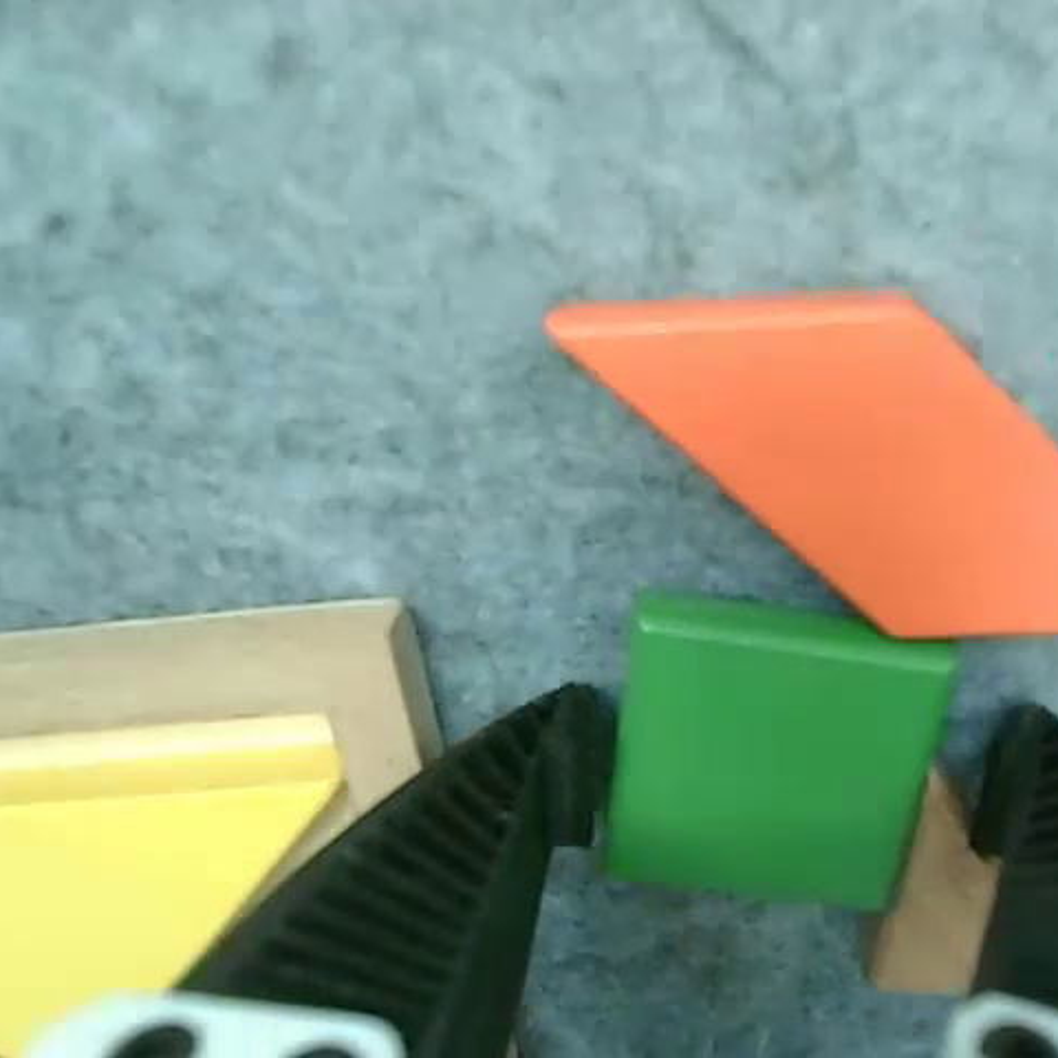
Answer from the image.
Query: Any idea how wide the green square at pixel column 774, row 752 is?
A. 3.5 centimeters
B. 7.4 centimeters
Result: A
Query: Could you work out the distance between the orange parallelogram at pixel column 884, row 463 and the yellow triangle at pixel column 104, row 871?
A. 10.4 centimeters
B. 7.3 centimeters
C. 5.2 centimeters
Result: A
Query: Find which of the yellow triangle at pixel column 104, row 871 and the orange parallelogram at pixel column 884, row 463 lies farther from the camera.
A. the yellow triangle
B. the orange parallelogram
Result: A
